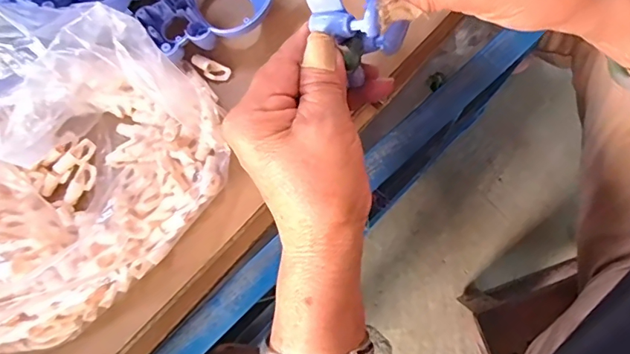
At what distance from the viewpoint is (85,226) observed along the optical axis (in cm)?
27.9

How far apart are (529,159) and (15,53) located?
2.233 feet

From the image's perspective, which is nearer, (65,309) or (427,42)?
(65,309)

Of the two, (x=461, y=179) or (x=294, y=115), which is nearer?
(x=294, y=115)

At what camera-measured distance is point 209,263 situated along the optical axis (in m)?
0.289

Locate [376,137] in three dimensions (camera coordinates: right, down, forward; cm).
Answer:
(5.4, -3.4, 38.8)

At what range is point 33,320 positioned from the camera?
0.261 metres

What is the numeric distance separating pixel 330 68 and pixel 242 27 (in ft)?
0.280

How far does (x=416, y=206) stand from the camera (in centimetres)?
71.4

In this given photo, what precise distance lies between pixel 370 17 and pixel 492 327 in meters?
0.368

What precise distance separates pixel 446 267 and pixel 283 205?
0.540 metres

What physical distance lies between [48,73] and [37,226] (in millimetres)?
90

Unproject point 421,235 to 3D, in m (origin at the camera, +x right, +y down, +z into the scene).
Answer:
(0.167, 0.091, 0.706)

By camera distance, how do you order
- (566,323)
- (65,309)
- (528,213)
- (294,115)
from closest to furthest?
(294,115) < (65,309) < (566,323) < (528,213)

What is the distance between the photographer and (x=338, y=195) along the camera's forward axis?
205 mm

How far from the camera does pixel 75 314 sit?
0.269 meters

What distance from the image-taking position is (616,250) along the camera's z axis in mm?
357

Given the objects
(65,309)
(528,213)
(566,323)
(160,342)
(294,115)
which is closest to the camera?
(294,115)

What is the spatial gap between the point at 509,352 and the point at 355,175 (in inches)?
13.53

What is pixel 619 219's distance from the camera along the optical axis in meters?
0.351

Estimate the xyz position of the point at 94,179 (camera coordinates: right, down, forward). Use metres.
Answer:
(-0.131, 0.001, 0.292)

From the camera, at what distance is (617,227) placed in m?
0.353
